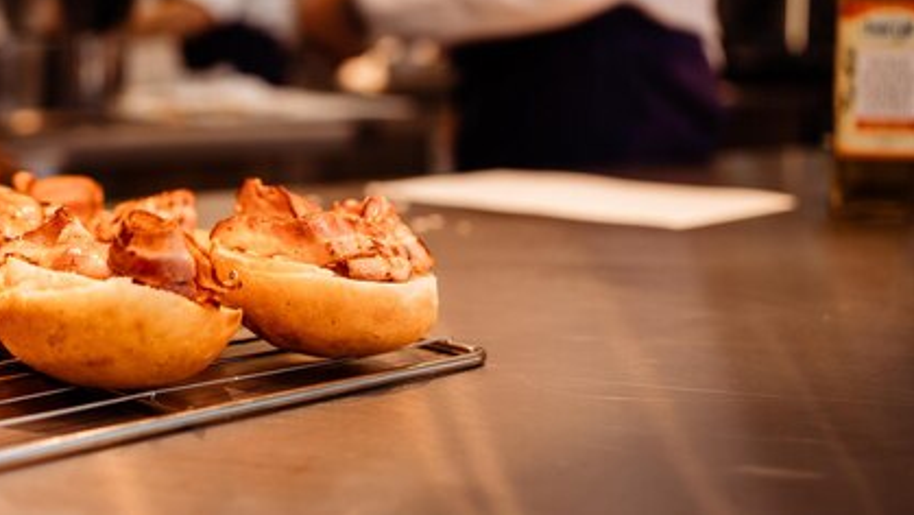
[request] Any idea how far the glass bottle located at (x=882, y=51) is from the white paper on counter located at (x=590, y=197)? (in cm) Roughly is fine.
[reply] 23 cm
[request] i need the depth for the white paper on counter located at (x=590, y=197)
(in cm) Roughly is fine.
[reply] 153 cm
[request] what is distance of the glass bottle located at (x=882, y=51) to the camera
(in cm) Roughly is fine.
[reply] 142 cm
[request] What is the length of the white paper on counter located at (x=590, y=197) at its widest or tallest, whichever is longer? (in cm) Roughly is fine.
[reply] 30 cm
